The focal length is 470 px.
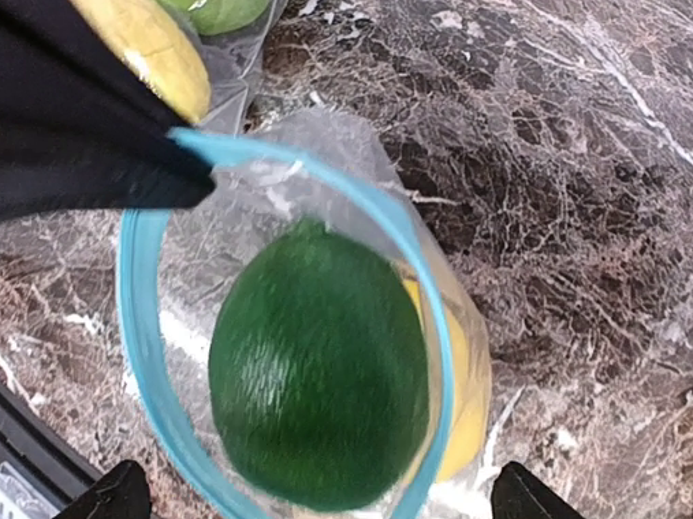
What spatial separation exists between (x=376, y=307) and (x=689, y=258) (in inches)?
7.87

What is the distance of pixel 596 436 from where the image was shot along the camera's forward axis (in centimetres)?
20.9

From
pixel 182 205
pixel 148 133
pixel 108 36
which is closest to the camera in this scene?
pixel 148 133

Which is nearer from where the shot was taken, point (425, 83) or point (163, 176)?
point (163, 176)

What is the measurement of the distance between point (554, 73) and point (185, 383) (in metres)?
0.255

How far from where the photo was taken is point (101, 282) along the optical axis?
0.806ft

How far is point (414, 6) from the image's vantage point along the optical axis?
223 mm

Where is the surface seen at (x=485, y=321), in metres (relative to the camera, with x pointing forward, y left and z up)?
(0.218, -0.067, -0.030)

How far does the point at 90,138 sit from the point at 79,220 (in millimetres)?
216

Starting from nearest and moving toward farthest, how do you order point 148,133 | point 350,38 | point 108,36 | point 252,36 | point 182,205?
1. point 148,133
2. point 182,205
3. point 108,36
4. point 252,36
5. point 350,38

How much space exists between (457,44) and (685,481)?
275 millimetres

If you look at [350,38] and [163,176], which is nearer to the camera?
[163,176]

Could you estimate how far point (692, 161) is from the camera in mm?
203

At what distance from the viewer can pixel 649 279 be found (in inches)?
8.13

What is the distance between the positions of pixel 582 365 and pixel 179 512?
239 millimetres

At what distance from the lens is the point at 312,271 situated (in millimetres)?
107

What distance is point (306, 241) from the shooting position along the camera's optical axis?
0.112 m

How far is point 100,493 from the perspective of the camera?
7.4cm

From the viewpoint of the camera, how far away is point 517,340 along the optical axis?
0.708 feet

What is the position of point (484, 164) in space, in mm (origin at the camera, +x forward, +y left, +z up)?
(219, -67, 46)

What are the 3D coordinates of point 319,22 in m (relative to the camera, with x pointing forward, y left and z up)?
(0.230, 0.013, 0.127)

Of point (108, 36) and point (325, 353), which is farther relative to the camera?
point (108, 36)

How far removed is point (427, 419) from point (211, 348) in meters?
0.058
